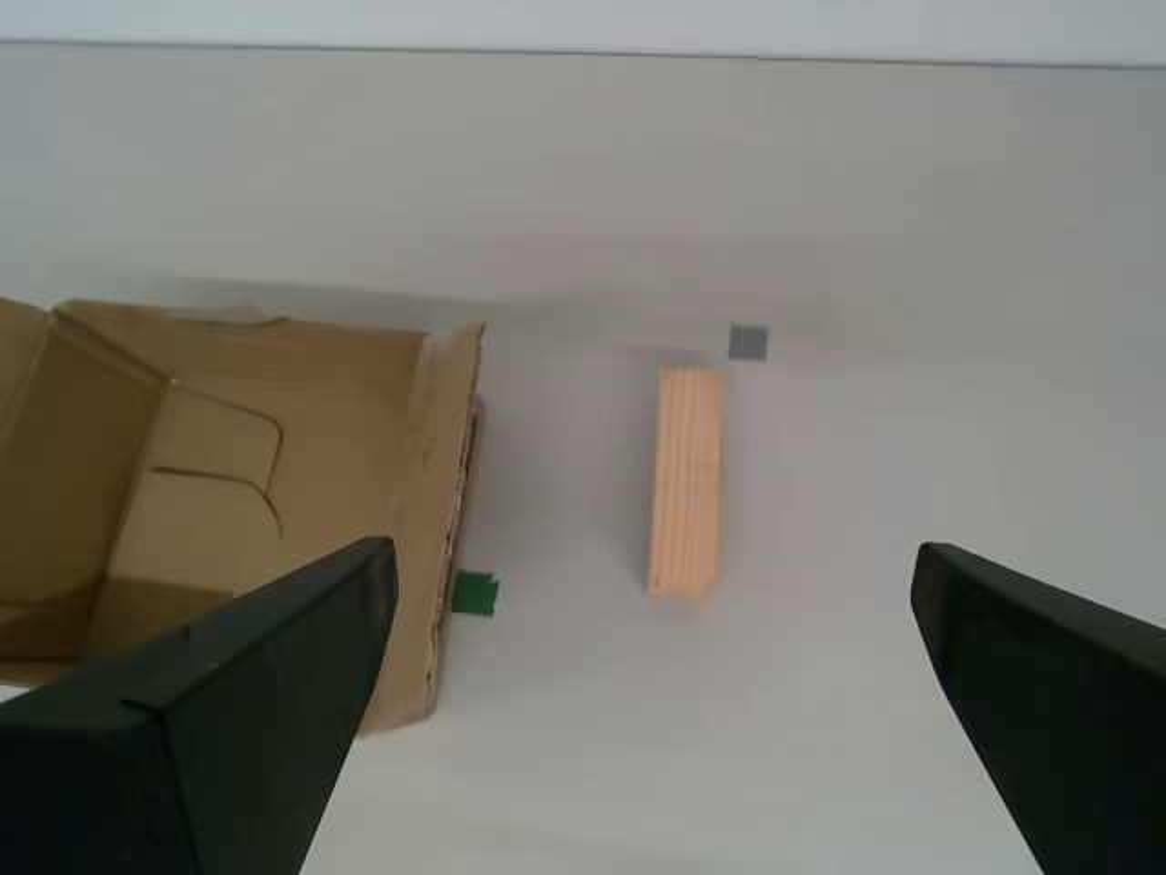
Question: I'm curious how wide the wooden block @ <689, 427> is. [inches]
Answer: 1.3 inches

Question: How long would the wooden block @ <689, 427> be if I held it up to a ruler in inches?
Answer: 4.9 inches

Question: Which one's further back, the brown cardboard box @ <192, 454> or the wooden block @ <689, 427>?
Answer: the brown cardboard box

